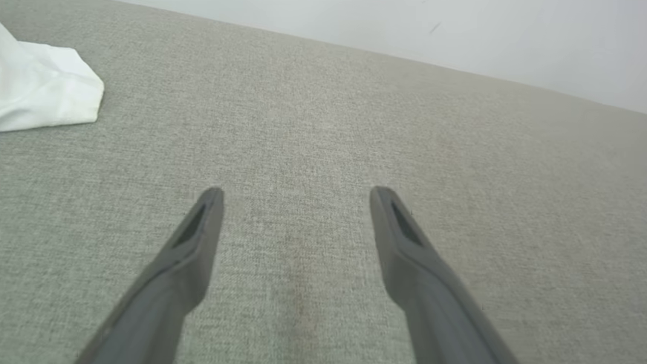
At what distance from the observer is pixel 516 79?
637 mm

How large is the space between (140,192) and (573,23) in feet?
2.256

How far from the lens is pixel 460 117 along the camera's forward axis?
306mm

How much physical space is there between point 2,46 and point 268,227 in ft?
0.642

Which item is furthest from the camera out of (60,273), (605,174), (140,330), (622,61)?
(622,61)

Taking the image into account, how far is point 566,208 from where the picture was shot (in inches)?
9.78

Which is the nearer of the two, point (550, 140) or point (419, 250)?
point (419, 250)

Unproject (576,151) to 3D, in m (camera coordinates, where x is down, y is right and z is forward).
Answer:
(-0.027, 0.216, 0.318)

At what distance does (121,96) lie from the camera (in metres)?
0.212

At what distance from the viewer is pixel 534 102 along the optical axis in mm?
398

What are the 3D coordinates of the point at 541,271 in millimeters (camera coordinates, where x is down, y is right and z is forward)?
(49, 118, 201)

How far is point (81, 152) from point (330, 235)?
134 millimetres

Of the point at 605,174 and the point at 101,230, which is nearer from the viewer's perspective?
the point at 101,230

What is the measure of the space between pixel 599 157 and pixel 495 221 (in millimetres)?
179

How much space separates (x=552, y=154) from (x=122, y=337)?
330 millimetres

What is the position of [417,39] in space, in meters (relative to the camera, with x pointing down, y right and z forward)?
(-0.222, 0.147, 0.571)

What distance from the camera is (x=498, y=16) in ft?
1.848

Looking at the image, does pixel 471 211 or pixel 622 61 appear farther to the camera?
pixel 622 61

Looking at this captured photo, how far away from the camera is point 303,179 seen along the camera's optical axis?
0.200 meters

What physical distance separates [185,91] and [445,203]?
17.9 centimetres

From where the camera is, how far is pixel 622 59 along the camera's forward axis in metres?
0.635

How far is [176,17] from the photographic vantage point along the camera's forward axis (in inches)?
13.33

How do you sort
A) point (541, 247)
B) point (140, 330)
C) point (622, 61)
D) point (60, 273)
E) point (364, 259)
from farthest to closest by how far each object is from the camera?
point (622, 61) → point (541, 247) → point (364, 259) → point (60, 273) → point (140, 330)
